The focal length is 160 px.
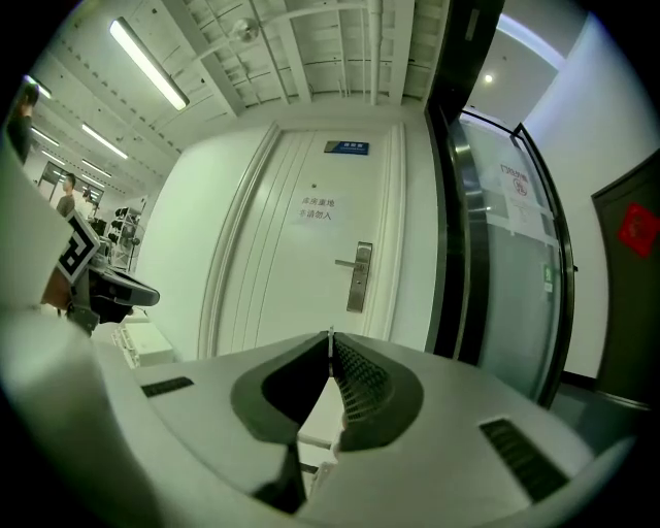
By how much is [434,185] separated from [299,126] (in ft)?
3.683

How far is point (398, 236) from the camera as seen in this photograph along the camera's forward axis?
713mm

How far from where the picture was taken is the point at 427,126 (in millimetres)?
891

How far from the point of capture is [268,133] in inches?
40.60

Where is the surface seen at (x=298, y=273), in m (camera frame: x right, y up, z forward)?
(-0.171, -0.072, 0.784)

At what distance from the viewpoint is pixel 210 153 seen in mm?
1114

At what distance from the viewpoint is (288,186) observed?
36.22 inches

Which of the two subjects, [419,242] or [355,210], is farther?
[355,210]

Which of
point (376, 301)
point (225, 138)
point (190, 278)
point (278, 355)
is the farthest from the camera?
point (225, 138)

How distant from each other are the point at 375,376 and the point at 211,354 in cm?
112.7

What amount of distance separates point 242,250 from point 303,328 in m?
0.573

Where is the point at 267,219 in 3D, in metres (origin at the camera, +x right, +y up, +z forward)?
(-0.386, 0.244, 0.881)

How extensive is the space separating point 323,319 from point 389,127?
1.384m

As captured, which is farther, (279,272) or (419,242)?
(279,272)

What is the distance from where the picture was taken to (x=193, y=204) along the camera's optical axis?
3.167 ft

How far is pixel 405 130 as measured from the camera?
2.964 feet

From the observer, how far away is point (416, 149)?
850mm

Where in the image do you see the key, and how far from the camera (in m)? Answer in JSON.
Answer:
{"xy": [330, 340], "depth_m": 0.098}
